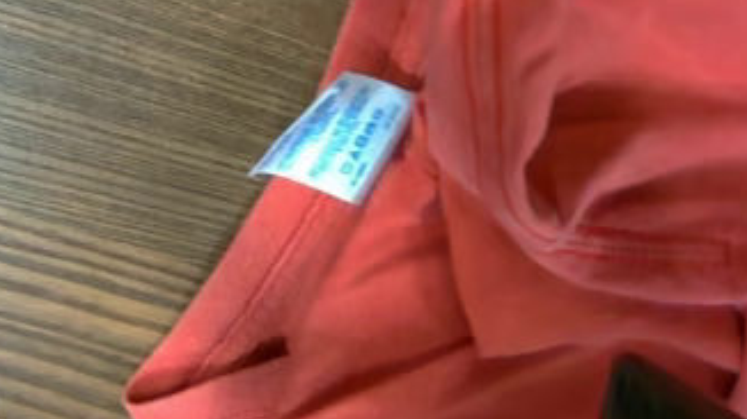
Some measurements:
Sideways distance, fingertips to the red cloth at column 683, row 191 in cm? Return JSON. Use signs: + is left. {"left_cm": -10.2}
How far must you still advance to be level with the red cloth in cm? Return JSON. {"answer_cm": 9.8}
